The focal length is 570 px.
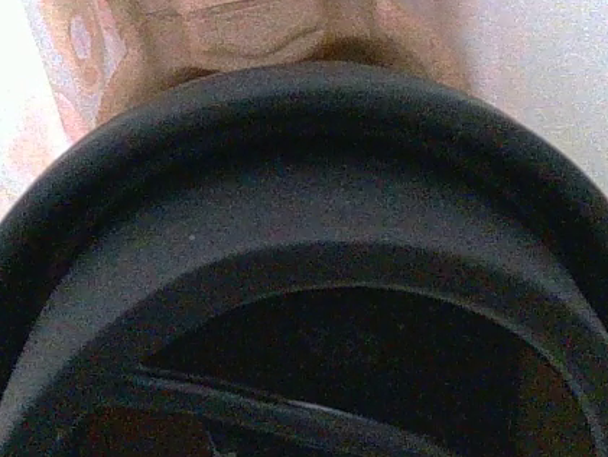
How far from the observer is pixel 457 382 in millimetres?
65

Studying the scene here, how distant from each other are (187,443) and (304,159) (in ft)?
0.122

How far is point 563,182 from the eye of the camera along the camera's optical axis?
0.205 ft

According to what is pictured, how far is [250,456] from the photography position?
0.228 feet

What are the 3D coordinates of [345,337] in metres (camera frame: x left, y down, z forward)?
(-0.004, 0.012, 0.062)

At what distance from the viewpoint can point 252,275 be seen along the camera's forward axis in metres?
0.050

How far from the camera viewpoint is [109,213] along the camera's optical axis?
0.213ft

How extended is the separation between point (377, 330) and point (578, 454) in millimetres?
27

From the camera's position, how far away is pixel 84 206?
0.209 feet

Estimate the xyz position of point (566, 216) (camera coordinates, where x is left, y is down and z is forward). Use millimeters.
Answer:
(-31, -1, 66)

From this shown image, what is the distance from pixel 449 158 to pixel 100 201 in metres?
0.040

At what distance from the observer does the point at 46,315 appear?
0.202ft

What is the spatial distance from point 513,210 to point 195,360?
39 millimetres

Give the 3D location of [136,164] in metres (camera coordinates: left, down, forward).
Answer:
(0.018, -0.007, 0.062)

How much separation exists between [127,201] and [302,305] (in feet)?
0.076

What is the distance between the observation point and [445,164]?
6.3 centimetres

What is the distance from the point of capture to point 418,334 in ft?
0.204

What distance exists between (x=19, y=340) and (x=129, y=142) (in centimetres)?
3.0
